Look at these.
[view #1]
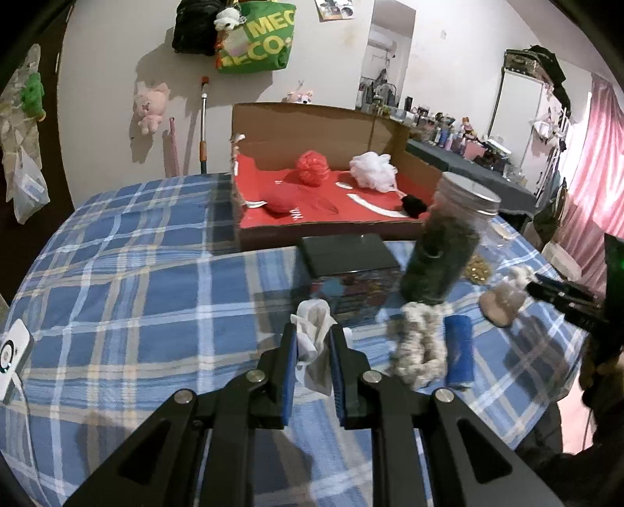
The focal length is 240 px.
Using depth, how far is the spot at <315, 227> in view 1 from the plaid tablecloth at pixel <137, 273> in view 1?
194 mm
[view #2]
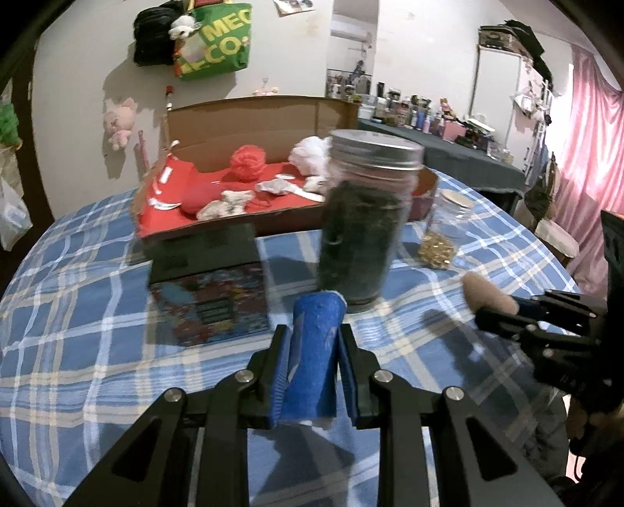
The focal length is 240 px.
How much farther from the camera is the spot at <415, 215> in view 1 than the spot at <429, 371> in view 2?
216 mm
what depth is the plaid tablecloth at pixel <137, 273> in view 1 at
199 mm
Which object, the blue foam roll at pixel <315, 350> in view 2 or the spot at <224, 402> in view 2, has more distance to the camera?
the blue foam roll at pixel <315, 350> in view 2
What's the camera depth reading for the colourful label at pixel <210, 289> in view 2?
124 mm
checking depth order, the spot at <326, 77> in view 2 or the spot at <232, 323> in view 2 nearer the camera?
the spot at <232, 323> in view 2
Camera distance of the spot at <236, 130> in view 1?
361 mm
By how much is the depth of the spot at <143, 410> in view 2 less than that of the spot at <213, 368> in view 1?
43 mm
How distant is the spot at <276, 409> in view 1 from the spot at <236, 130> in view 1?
436 mm
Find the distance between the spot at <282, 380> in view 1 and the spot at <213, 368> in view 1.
96 mm
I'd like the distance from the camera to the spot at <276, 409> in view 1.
68 mm
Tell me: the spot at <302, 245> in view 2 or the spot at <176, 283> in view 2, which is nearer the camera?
the spot at <176, 283> in view 2
